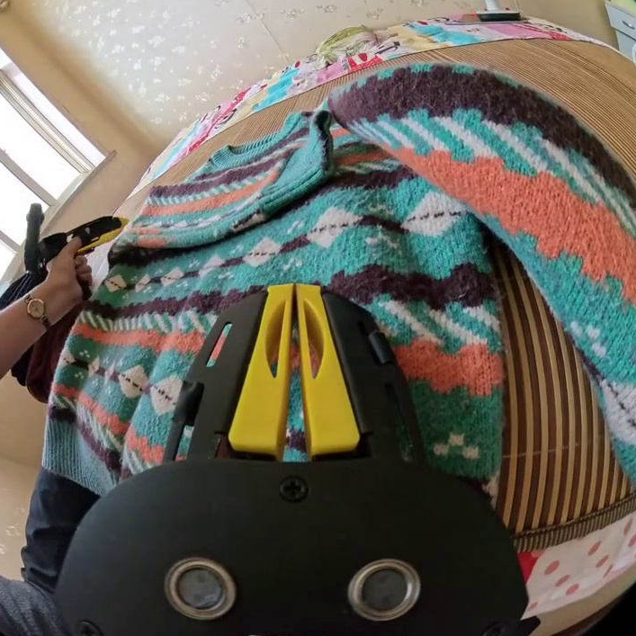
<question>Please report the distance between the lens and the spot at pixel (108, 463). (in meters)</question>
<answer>0.166</answer>
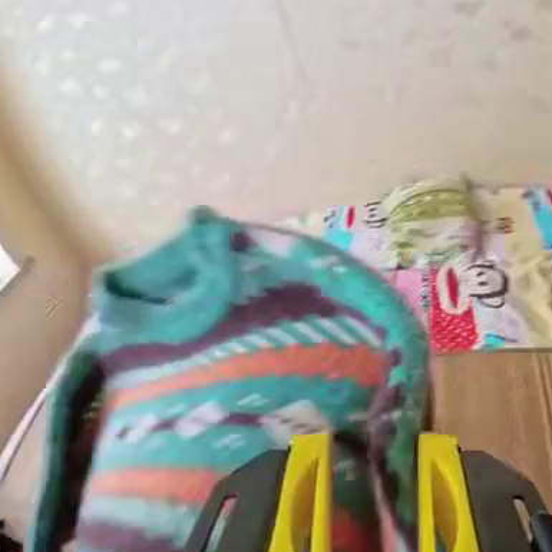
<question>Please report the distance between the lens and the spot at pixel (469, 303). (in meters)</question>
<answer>0.855</answer>
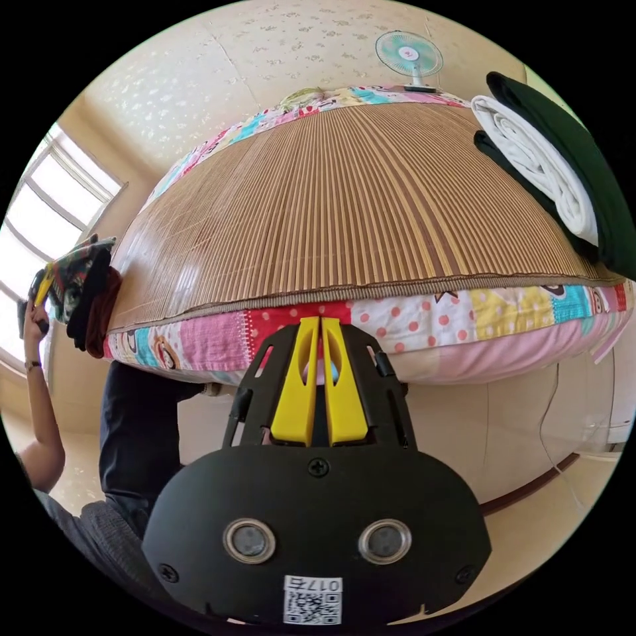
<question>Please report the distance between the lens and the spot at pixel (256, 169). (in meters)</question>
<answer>0.334</answer>
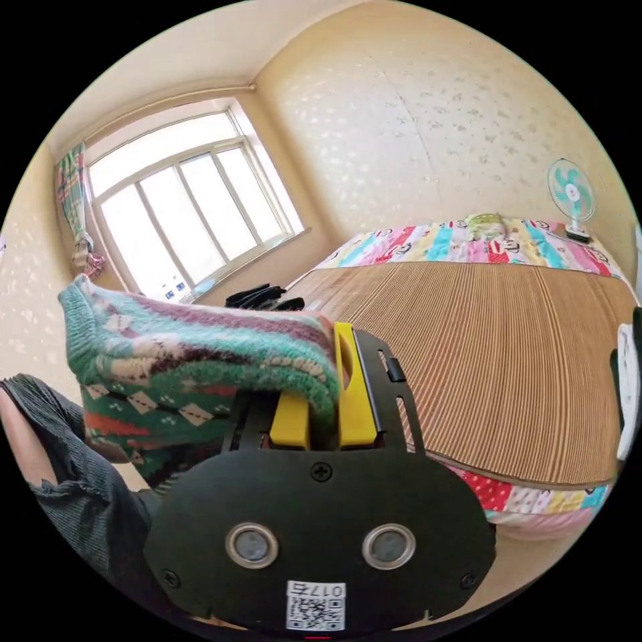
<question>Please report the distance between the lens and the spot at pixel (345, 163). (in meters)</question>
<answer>1.389</answer>
